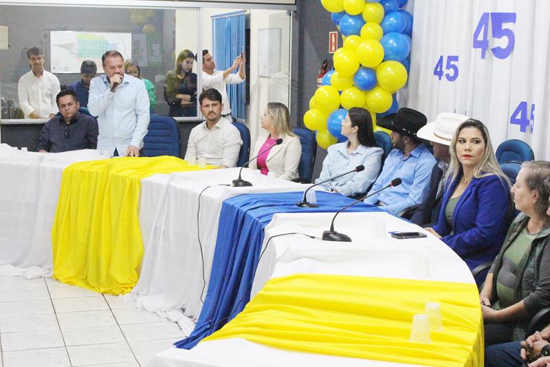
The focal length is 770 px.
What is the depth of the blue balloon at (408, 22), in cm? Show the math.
Endpoints: (405, 10), (409, 35)
True size ≈ 18.6 cm
Size in the image = √((409 − 405)² + (35 − 10)²) = 25 px
Distance from the camera = focal length × true size / size in the image = 770 × 18.6 / 25 = 572.9 cm
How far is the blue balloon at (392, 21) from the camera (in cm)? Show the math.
Endpoints: (381, 23), (406, 23)
True size ≈ 17.9 cm
Size in the image = 406 − 381 = 25 px
Distance from the camera = focal length × true size / size in the image = 770 × 17.9 / 25 = 551.3 cm
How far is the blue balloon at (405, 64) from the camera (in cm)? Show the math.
Endpoints: (409, 56), (408, 73)
True size ≈ 12.7 cm
Size in the image = √((409 − 408)² + (73 − 56)²) = 17 px
Distance from the camera = focal length × true size / size in the image = 770 × 12.7 / 17 = 575.2 cm
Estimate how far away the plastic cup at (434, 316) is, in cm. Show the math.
Endpoints: (431, 301), (435, 330)
True size ≈ 7.6 cm
Size in the image = √((435 − 431)² + (330 − 301)²) = 29 px
Distance from the camera = focal length × true size / size in the image = 770 × 7.6 / 29 = 201.8 cm
